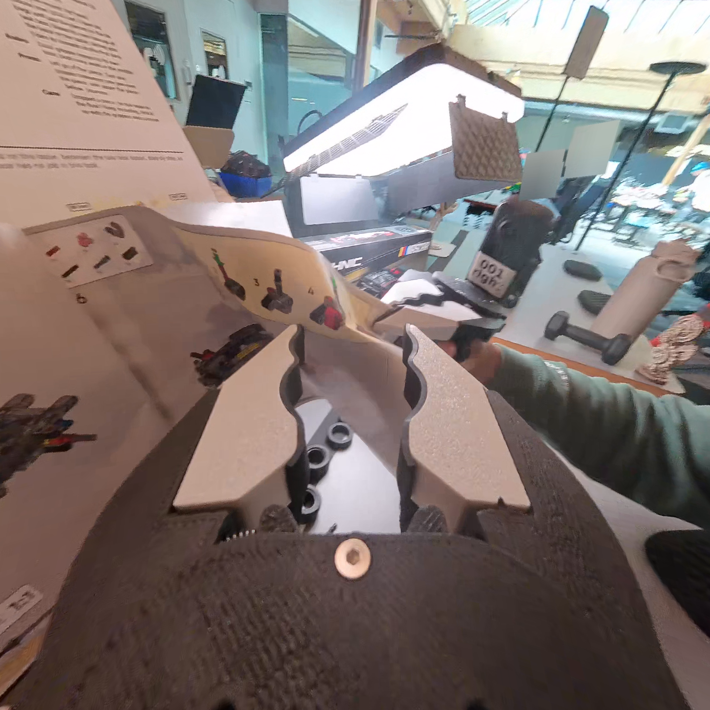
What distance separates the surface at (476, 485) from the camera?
6.6 cm
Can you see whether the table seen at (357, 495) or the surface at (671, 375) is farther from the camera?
the surface at (671, 375)
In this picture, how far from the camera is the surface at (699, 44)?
437.9 cm
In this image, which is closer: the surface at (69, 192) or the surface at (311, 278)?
the surface at (311, 278)
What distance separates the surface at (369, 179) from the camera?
56.7 cm
